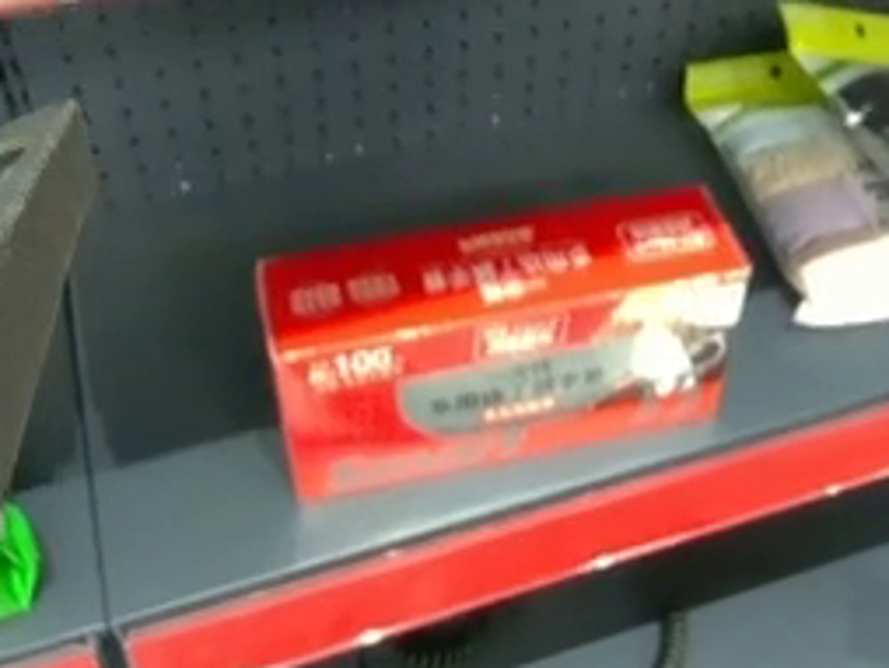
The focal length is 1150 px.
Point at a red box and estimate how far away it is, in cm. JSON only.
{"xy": [498, 354], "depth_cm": 55.9}
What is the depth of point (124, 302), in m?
0.724
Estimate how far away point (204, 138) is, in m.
0.765
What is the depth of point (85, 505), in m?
0.610
